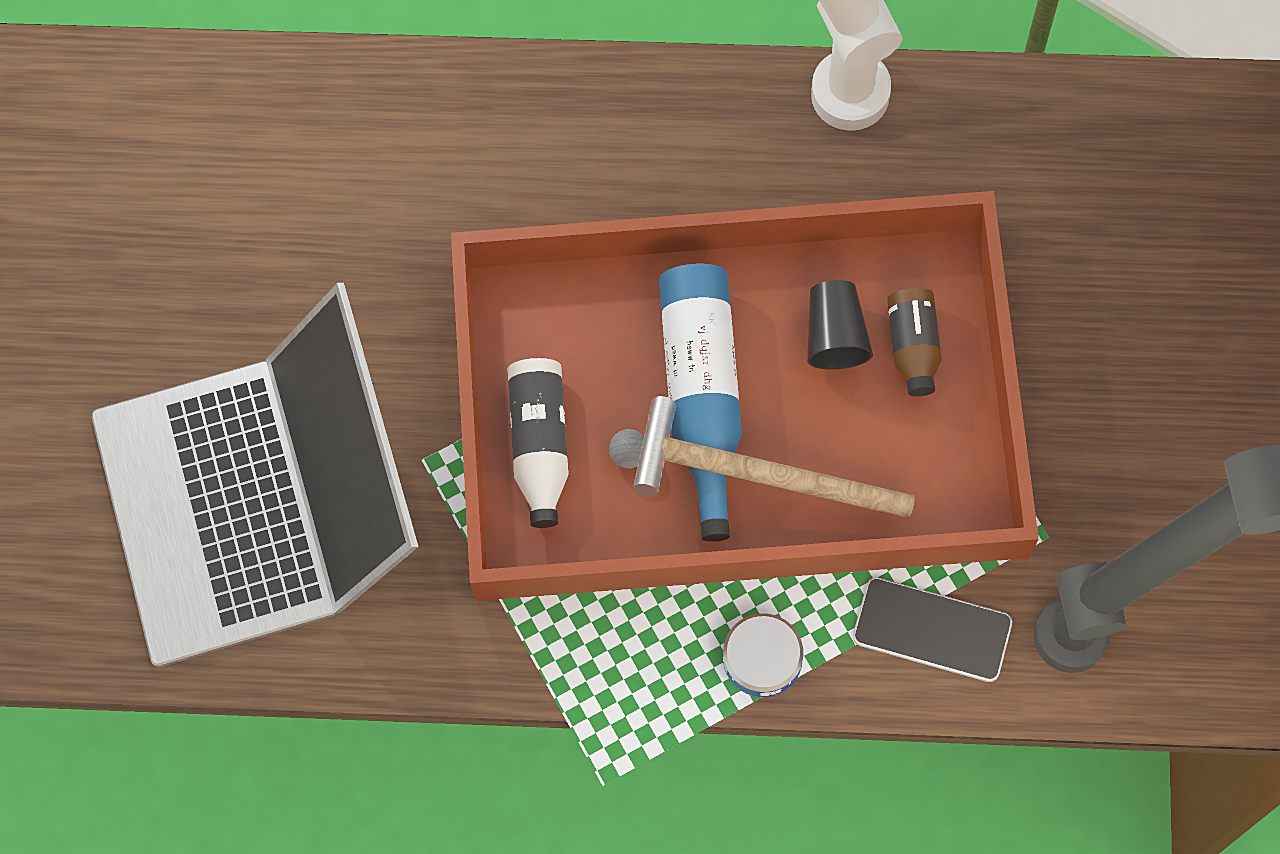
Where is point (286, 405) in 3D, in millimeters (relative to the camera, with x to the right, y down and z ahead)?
(-388, -24, 2773)

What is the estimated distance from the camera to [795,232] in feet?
9.246

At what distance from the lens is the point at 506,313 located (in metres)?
2.828

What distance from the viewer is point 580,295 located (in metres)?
2.833

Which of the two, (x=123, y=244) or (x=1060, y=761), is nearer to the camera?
(x=123, y=244)

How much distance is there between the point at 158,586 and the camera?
2.727 metres

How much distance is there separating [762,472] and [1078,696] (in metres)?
0.410

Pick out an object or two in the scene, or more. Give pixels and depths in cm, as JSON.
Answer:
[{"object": "can", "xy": [763, 655], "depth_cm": 266.4}, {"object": "bottle", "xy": [702, 376], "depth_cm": 271.8}]

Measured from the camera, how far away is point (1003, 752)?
350.5 centimetres

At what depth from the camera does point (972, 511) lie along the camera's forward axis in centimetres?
274.2

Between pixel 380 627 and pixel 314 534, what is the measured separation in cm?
12.5

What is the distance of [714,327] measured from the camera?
2.740 m

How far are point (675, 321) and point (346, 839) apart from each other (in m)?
1.101

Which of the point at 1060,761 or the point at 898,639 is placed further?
the point at 1060,761

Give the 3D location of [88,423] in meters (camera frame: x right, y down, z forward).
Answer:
(-0.612, -0.004, 2.801)

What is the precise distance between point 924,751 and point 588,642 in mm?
944

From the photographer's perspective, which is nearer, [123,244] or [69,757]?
[123,244]

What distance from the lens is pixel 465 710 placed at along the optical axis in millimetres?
2689
